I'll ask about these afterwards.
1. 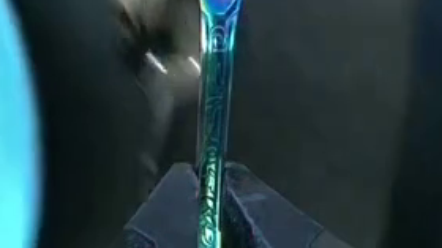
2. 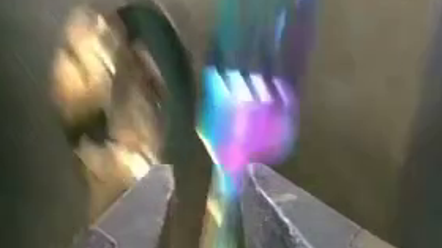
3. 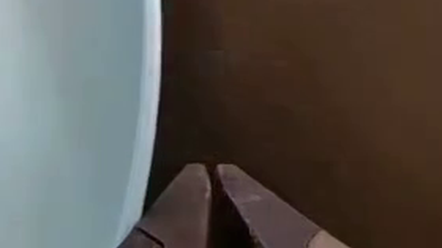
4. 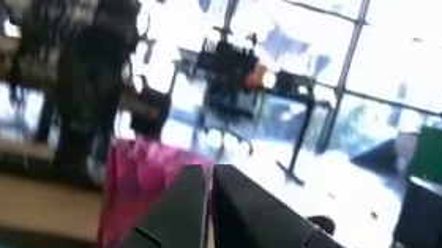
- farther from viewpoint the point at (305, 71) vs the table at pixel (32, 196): The point at (305, 71).
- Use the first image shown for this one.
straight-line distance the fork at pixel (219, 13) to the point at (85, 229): 12.6cm.
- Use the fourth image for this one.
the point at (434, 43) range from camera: 515.7cm.
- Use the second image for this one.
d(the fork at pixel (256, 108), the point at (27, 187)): 8.2cm.
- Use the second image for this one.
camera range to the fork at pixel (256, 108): 13.9cm.
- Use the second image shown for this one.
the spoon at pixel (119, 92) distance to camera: 14.1cm.
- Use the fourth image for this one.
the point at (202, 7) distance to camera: 463.9cm.
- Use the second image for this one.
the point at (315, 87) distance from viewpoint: 14.7cm.
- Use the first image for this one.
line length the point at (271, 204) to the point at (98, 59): 11.6cm.
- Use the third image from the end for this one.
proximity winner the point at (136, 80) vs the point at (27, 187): The point at (136, 80).
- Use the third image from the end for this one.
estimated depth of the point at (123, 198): 8.5cm.
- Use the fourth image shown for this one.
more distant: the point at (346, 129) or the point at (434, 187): The point at (346, 129).
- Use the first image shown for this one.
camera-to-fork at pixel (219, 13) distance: 9.8cm.
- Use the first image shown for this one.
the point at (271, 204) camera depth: 8.6cm.
